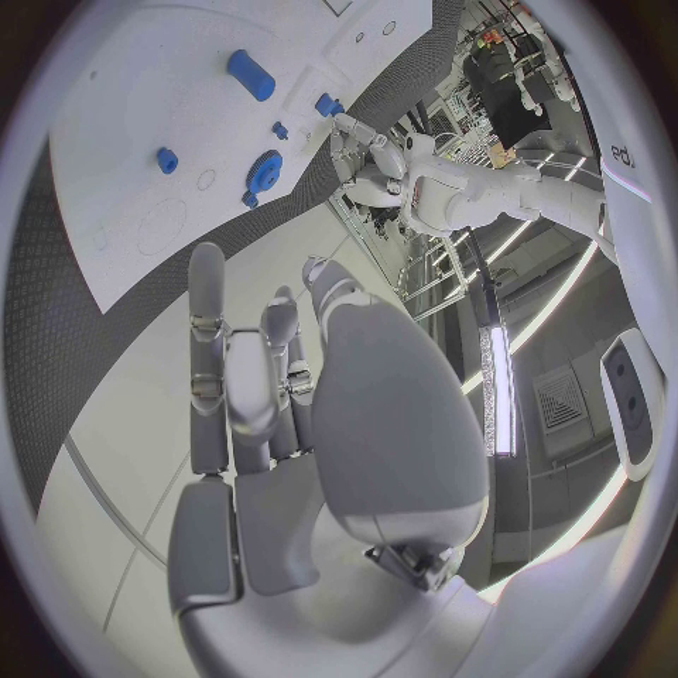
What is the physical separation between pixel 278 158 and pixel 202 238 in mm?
149

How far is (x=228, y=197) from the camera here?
0.217 m

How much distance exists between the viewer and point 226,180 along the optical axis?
185 millimetres

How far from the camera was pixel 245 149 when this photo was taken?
0.547ft

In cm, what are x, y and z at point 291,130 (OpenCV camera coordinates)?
(-5.7, -23.3, 20.1)

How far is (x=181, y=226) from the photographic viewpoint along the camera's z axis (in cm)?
17.4

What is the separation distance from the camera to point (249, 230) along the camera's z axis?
1.246ft

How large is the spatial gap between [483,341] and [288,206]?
777mm

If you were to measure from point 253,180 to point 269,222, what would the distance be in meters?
0.239

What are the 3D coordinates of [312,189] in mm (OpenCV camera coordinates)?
(-59, -358, 505)

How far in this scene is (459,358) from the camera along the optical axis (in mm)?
2169

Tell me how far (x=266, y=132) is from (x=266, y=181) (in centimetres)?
6.5

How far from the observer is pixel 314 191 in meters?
0.525

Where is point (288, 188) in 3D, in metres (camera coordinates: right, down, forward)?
(-0.096, -0.265, 0.363)

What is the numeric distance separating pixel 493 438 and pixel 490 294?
1.432 ft

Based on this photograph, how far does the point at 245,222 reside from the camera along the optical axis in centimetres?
33.1

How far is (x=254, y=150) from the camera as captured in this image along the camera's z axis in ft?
0.600
